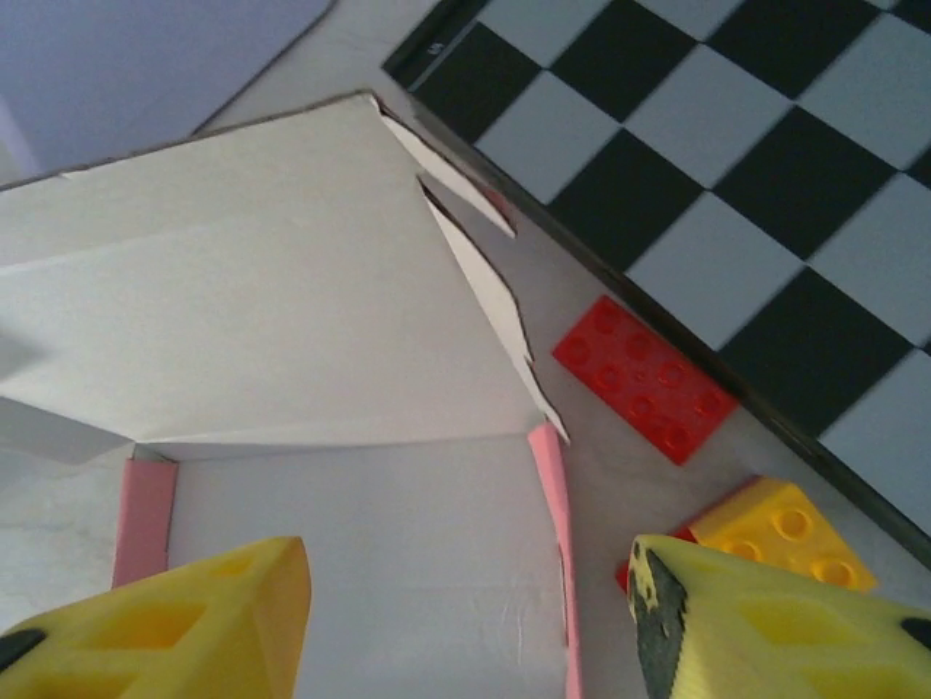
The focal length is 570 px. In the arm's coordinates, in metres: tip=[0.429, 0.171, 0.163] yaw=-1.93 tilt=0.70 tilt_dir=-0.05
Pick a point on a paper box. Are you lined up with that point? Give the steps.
Paper box: pixel (253, 302)
Spot straight below the gripper: (557, 509)
Error right in the image ≈ -0.067 m
Error up in the image ≈ 0.060 m
Image right, in the arm's axes = (cos(yaw), sin(yaw)) = (cos(-1.93), sin(-1.93)) = (-0.352, -0.936)
Image up, in the arm's axes = (-sin(yaw), cos(yaw)) = (0.936, -0.352)
Move = error right × image right + error up × image up = -0.067 × (-0.352, -0.936) + 0.060 × (0.936, -0.352) = (0.080, 0.042) m
Goal = tip + move = (0.429, 0.171) + (0.080, 0.042) = (0.509, 0.213) m
Length of the move = √(0.080² + 0.042²) = 0.090 m
Lined up (within 0.02 m)? 0.090 ≥ 0.02, so no
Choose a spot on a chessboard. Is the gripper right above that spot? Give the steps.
Chessboard: pixel (725, 153)
Spot straight below the gripper: (557, 509)
Error right in the image ≈ 0.067 m
Error up in the image ≈ 0.120 m
Image right, in the arm's axes = (cos(yaw), sin(yaw)) = (cos(-1.93), sin(-1.93)) = (-0.352, -0.936)
Image up, in the arm's axes = (-sin(yaw), cos(yaw)) = (0.936, -0.352)
Move = error right × image right + error up × image up = 0.067 × (-0.352, -0.936) + 0.120 × (0.936, -0.352) = (0.089, -0.105) m
Goal = tip + move = (0.429, 0.171) + (0.089, -0.105) = (0.518, 0.066) m
Length of the move = √(0.089² + (-0.105)²) = 0.138 m
Lined up (within 0.02 m)? 0.138 ≥ 0.02, so no
